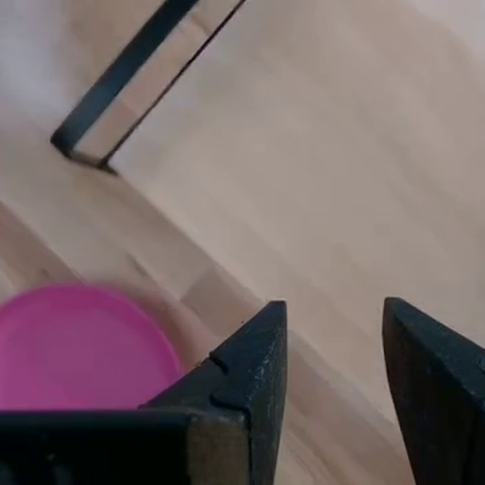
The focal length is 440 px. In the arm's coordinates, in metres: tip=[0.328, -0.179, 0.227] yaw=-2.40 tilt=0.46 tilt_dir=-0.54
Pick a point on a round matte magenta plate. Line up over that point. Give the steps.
Round matte magenta plate: at (66, 350)
Going straight down, the gripper lands at: (346, 299)
Offset right in the picture: about -0.234 m
Offset up in the picture: about -0.053 m
Picture right, in the arm's axes = (cos(yaw), sin(yaw)) = (cos(-2.40), sin(-2.40)) = (-0.737, -0.675)
Picture up, in the arm's axes = (-sin(yaw), cos(yaw)) = (0.675, -0.737)
Move = offset right * picture right + offset up * picture up = -0.234 * (-0.737, -0.675) + (-0.053) * (0.675, -0.737) = (0.137, 0.197) m
Goal = tip + move = (0.328, -0.179) + (0.137, 0.197) = (0.465, 0.018) m
Length of the move = sqrt(0.137^2 + 0.197^2) = 0.240 m
Lined up to begin with (within 0.02 m)? 0.240 >= 0.02, so no
